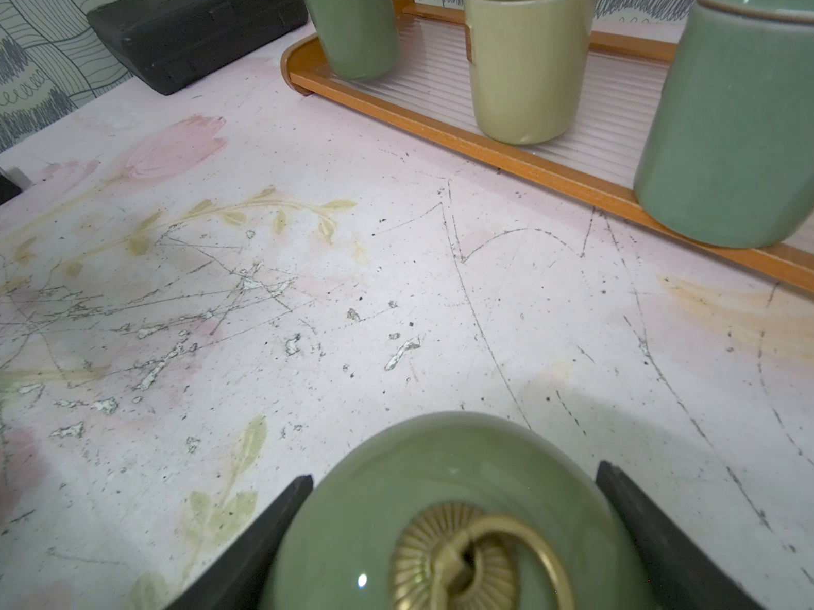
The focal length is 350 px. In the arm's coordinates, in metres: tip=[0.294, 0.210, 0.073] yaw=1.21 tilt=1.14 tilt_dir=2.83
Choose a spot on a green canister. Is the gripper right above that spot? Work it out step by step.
Green canister: pixel (353, 19)
Spot straight below the gripper: (455, 491)
Gap right in the image ≈ -0.087 m
Gap up in the image ≈ 0.337 m
Image right, in the arm's axes = (cos(yaw), sin(yaw)) = (cos(1.21), sin(1.21)) = (0.353, 0.936)
Image up, in the arm's axes = (-sin(yaw), cos(yaw)) = (-0.936, 0.353)
Move = gap right × image right + gap up × image up = -0.087 × (0.353, 0.936) + 0.337 × (-0.936, 0.353) = (-0.346, 0.038) m
Goal = tip + move = (0.294, 0.210) + (-0.346, 0.038) = (-0.052, 0.248) m
Distance to move = √((-0.346)² + 0.038²) = 0.348 m
Lined up (within 0.02 m)? 0.348 ≥ 0.02, so no
